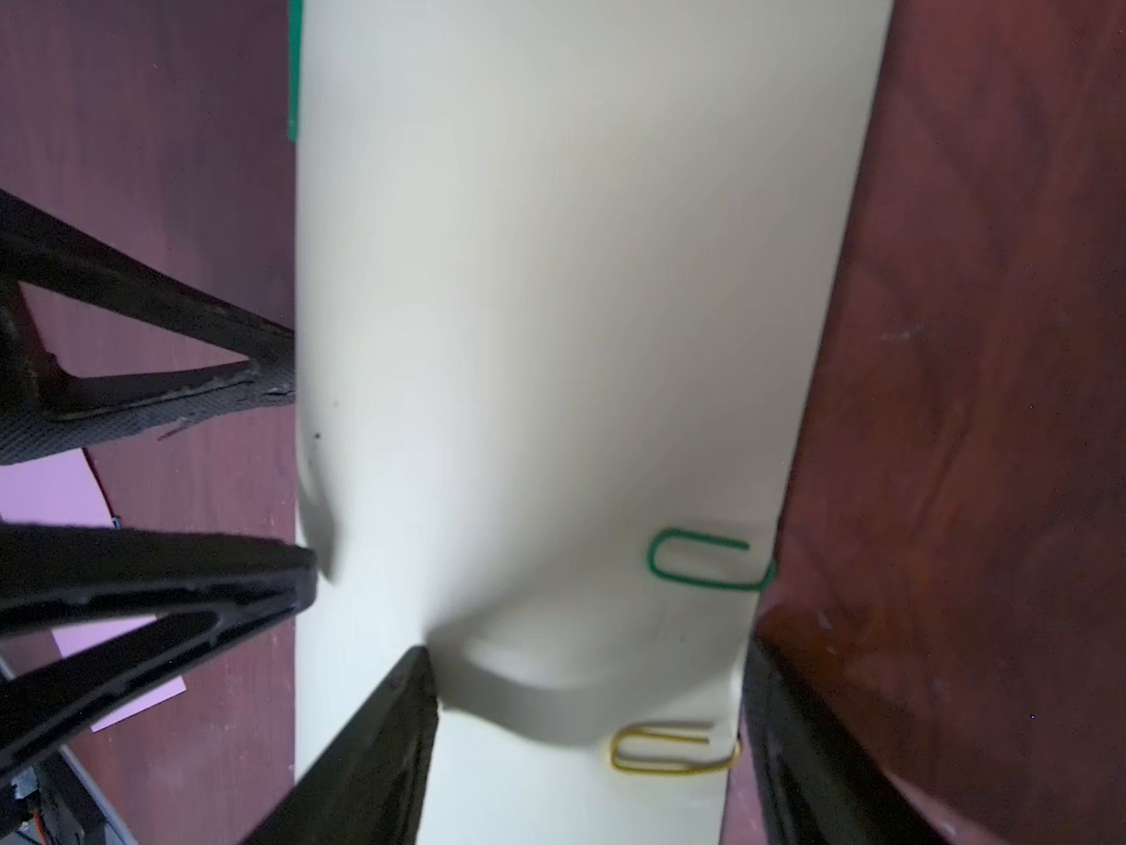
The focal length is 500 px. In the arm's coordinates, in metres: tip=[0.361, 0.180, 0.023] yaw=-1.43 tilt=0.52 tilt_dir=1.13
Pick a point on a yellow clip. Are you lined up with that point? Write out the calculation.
Yellow clip: at (676, 749)
Where the gripper would land: (627, 628)
Gap right in the image: about 0.012 m
Gap up in the image: about -0.020 m
Image right, in the arm's axes = (cos(yaw), sin(yaw)) = (cos(-1.43), sin(-1.43)) = (0.140, -0.990)
Image up, in the arm's axes = (-sin(yaw), cos(yaw)) = (0.990, 0.140)
Move = gap right * image right + gap up * image up = 0.012 * (0.140, -0.990) + (-0.020) * (0.990, 0.140) = (-0.018, -0.015) m
New position = tip + move = (0.361, 0.180) + (-0.018, -0.015) = (0.343, 0.165) m
Length of the move = sqrt((-0.018)^2 + (-0.015)^2) = 0.023 m
Lined up (within 0.02 m)? 0.023 >= 0.02, so no
